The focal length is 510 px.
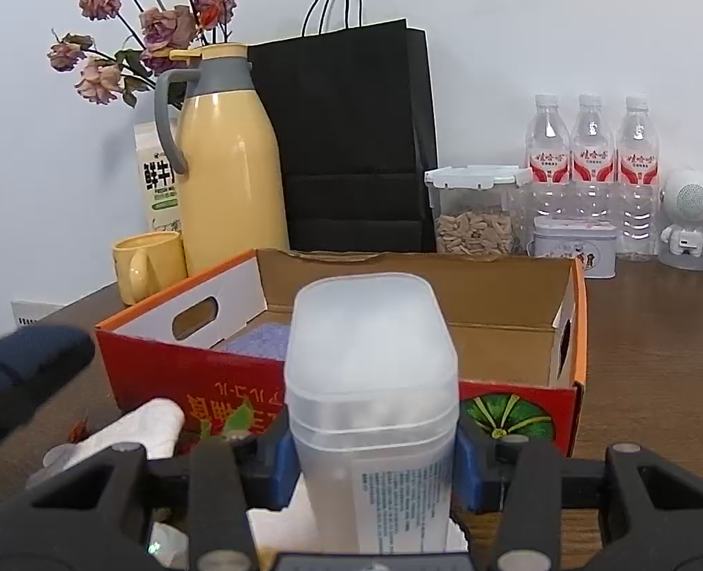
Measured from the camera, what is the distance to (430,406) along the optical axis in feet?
0.330

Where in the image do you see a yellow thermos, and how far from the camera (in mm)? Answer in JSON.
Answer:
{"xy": [232, 169], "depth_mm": 584}

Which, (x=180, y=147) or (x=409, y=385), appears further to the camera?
(x=180, y=147)

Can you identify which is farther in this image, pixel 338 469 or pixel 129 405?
pixel 129 405

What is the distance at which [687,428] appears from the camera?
0.893 feet

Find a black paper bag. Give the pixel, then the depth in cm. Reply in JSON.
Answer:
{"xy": [355, 142], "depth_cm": 65.3}

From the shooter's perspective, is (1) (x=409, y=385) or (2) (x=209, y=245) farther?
(2) (x=209, y=245)

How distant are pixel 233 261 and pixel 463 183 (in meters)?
0.282

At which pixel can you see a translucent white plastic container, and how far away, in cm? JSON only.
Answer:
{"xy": [373, 389], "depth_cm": 9.9}

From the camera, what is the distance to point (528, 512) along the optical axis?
2.64 inches

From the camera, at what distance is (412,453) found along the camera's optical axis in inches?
4.08

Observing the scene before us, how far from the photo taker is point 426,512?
0.372 feet

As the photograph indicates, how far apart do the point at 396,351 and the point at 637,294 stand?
1.662ft

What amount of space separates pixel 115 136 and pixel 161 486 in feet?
3.333

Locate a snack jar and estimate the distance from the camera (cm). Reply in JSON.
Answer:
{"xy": [476, 211], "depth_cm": 60.3}

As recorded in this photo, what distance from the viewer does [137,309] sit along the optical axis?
1.253ft

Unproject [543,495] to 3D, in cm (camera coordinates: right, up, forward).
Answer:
(3.0, -3.3, 7.1)

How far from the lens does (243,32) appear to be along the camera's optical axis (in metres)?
0.772

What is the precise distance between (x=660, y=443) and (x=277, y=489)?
27.4cm

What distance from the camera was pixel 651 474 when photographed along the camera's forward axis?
0.075 metres

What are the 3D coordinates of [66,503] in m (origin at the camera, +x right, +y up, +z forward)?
(-0.049, -0.037, 0.072)

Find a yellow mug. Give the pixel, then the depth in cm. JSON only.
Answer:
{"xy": [150, 265], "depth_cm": 58.3}
